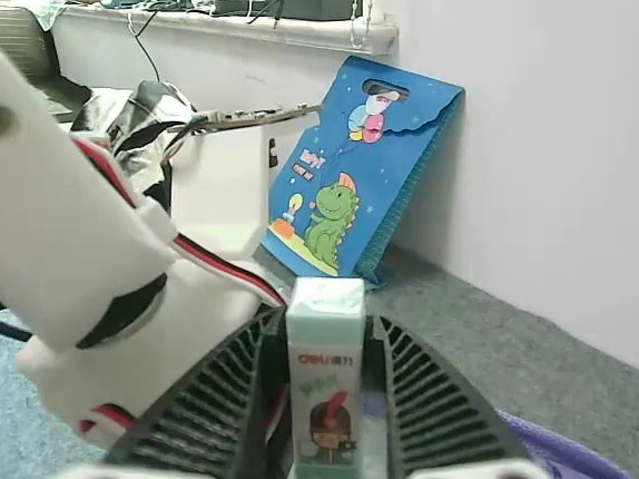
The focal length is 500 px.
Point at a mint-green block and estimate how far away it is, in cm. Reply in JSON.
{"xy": [325, 394], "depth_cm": 12.1}
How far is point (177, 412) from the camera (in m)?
0.088
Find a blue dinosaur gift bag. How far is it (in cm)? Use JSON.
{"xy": [354, 177], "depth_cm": 59.7}
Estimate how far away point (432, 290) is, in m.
0.558
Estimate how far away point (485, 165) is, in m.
0.542
